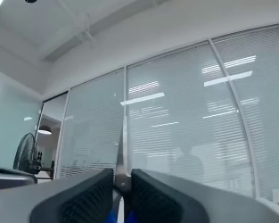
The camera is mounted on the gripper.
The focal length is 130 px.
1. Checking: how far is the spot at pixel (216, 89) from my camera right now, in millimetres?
About 1135 millimetres.
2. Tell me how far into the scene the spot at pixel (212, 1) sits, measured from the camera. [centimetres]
About 143.0 centimetres.
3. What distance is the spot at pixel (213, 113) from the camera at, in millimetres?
About 1086 millimetres.
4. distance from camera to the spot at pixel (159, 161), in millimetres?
About 1139 millimetres.
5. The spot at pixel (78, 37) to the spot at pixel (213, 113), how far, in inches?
About 96.0 inches.
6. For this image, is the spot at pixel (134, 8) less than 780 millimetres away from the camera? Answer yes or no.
No.
